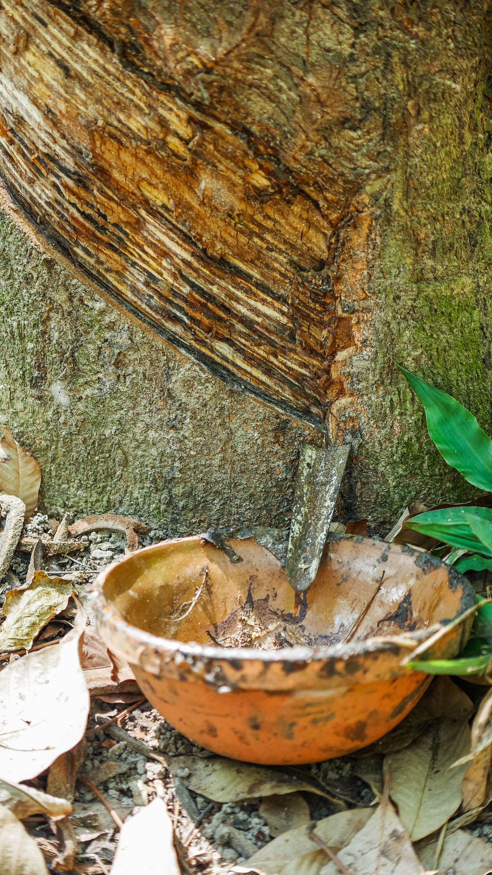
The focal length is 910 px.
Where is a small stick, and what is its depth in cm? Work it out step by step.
Location: (361, 614)
Opposite edges: (344, 643), (384, 572)
Size in pixels = √((384 - 344)² + (643 - 572)²) = 81 px
True size ≈ 4.0 cm
Depth = focal length × true size / size in pixels = 910 × 4.0 / 81 = 44.9 cm
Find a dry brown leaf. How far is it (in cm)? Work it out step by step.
Location: (235, 779)
Opposite edges: (170, 770), (324, 794)
Size in pixels = √((324 - 170)² + (794 - 770)²) = 156 px
True size ≈ 6.7 cm
Depth = focal length × true size / size in pixels = 910 × 6.7 / 156 = 39.1 cm
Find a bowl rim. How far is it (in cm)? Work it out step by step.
Location: (271, 655)
Opposite edges: (98, 624), (473, 603)
Size in pixels = √((473 - 98)² + (624 - 603)²) = 376 px
True size ≈ 14.1 cm
Depth = focal length × true size / size in pixels = 910 × 14.1 / 376 = 34.1 cm
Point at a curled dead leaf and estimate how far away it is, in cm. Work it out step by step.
Location: (429, 776)
Opposite edges: (410, 836), (448, 719)
Size in pixels = √((448 - 410)² + (836 - 719)²) = 123 px
True size ≈ 5.2 cm
Depth = focal length × true size / size in pixels = 910 × 5.2 / 123 = 38.5 cm
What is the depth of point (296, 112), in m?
0.430
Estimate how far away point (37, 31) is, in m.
0.438
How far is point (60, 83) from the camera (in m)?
0.444
